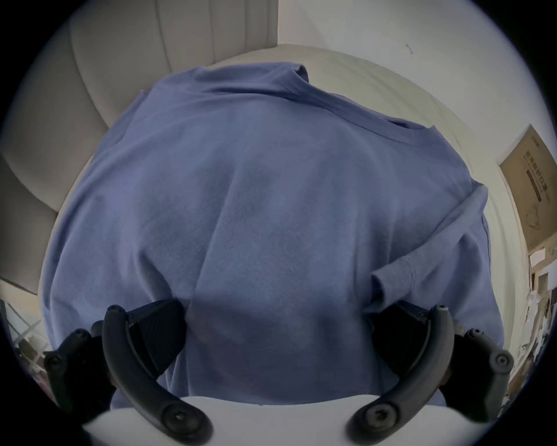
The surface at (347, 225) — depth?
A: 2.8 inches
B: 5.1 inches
B: 5.1 inches
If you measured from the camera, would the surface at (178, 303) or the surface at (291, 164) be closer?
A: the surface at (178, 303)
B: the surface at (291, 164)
A: the surface at (178, 303)
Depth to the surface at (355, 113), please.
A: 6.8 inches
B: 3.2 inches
A: 6.8 inches
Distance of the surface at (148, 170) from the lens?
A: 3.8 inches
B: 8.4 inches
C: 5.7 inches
C: 5.7 inches
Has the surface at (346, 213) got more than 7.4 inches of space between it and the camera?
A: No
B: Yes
A: No
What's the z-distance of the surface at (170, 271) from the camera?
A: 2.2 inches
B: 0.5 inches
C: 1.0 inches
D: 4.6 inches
D: 4.6 inches
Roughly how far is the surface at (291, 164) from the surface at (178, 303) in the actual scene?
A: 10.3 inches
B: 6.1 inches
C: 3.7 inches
B: 6.1 inches
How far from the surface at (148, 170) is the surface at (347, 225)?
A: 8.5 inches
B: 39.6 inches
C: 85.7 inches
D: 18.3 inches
A: 8.5 inches
